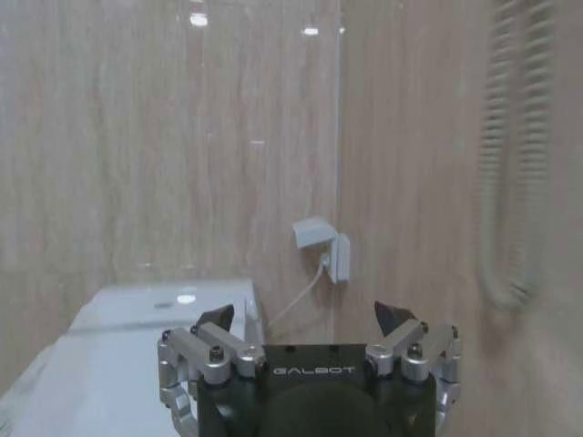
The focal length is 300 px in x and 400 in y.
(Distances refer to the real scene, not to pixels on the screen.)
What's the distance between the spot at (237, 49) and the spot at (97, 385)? 0.692 meters.
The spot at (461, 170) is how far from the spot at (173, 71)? 0.757 meters.
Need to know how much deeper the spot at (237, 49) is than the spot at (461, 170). 0.457 meters.
